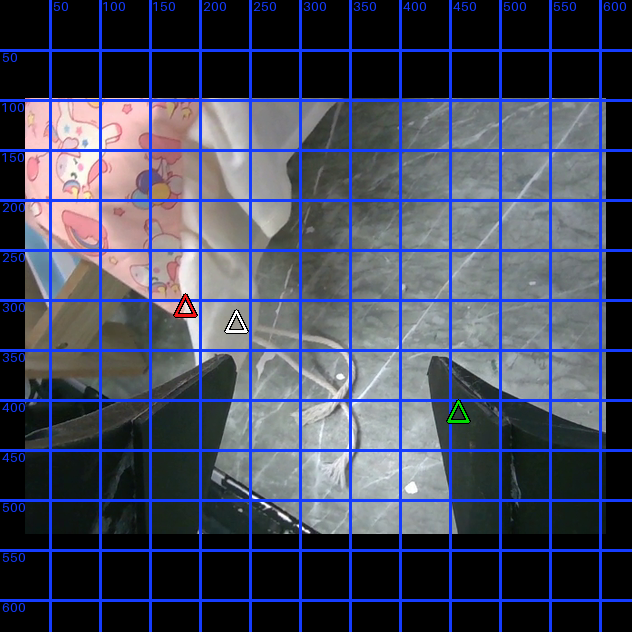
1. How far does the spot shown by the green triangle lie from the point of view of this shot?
about 10.6 centimetres
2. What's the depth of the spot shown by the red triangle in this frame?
about 27.2 centimetres
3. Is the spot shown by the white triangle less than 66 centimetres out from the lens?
yes
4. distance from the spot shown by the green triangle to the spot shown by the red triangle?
about 21.1 centimetres
